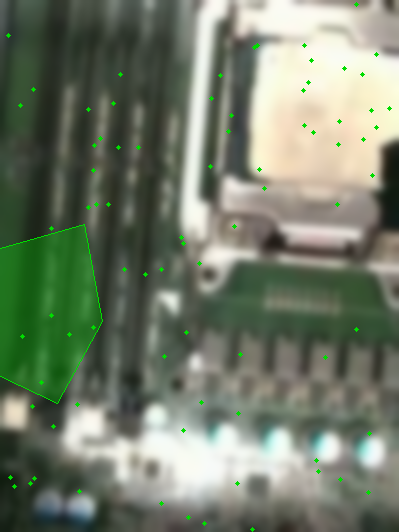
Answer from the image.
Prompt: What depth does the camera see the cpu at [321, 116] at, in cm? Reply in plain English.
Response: The distance from the camera to the cpu at [321, 116] comes out to 21.8 centimeters.

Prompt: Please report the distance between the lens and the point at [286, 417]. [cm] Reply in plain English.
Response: The distance from the camera to the point at [286, 417] is 22.7 centimeters.

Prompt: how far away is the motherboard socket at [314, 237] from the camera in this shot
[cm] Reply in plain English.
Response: The scene depth at the motherboard socket at [314, 237] is 22.1 centimeters.

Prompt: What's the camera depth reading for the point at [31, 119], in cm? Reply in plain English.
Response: The depth of the point at [31, 119] is 21.5 centimeters.

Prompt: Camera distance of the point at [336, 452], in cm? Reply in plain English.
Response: The depth of the point at [336, 452] is 22.1 centimeters.

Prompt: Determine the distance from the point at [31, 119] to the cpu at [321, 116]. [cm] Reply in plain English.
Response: The point at [31, 119] and the cpu at [321, 116] are 8.3 centimeters apart.

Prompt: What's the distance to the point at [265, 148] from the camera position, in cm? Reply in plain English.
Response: As far as I can tell, the point at [265, 148] is 21.6 centimeters from the camera.

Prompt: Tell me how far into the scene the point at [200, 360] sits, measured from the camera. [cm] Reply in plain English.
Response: Along the camera's viewing axis, the point at [200, 360] is 21.9 centimeters out.

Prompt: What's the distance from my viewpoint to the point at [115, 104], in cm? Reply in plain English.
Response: The image puts the point at [115, 104] at a depth of 21.8 centimeters.

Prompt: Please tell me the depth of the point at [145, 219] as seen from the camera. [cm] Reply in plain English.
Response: The point at [145, 219] lies at roughly 22.0 centimeters from the camera.

